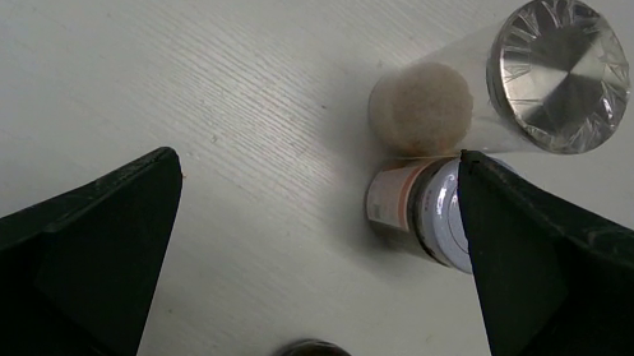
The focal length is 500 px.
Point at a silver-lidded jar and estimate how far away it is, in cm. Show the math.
Location: (411, 202)
Edges: (409, 162), (420, 256)
Apparent span = √((420 − 409)² + (256 − 162)²) = 95 px
Actual span ≈ 5.5 cm
Depth = focal length × actual span / apparent span = 500 × 5.5 / 95 = 28.9 cm
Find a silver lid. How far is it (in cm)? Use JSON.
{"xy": [558, 64], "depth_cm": 21.0}
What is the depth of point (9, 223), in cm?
8.8
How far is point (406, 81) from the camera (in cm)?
30.1
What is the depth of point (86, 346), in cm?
9.4
